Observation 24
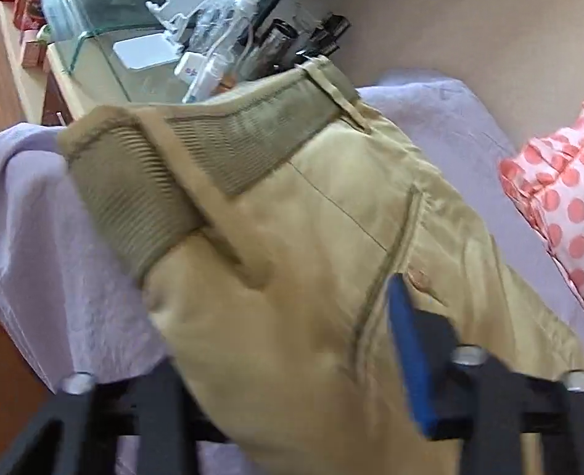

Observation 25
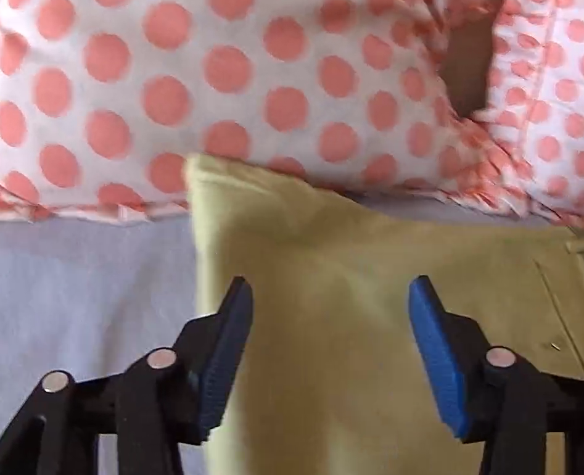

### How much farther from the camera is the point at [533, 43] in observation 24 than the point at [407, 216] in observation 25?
170mm.

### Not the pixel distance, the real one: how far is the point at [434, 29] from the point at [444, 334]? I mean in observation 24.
Approx. 621mm.

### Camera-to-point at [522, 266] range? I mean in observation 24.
Approx. 303mm.

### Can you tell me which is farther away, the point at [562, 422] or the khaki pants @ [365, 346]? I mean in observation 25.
The khaki pants @ [365, 346].

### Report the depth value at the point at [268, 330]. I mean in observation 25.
Approx. 178mm.

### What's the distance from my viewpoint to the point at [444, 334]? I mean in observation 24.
Approx. 89mm.

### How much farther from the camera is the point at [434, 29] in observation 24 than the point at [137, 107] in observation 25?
352mm.

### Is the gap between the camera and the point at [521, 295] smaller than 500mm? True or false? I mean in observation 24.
True.

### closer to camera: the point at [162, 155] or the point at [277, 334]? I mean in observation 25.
The point at [277, 334].

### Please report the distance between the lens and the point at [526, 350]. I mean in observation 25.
Approx. 198mm.

